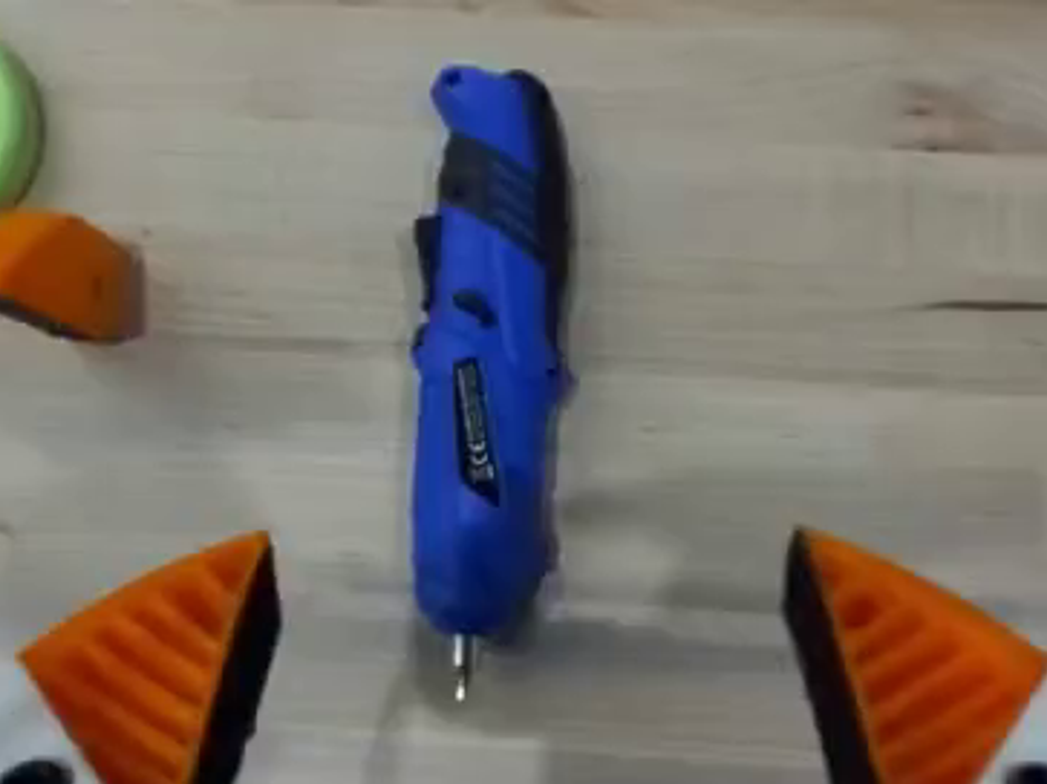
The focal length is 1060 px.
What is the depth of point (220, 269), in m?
0.409
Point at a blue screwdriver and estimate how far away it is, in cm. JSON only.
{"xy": [491, 347], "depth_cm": 36.4}
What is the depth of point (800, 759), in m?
0.396
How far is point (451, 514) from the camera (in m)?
0.359
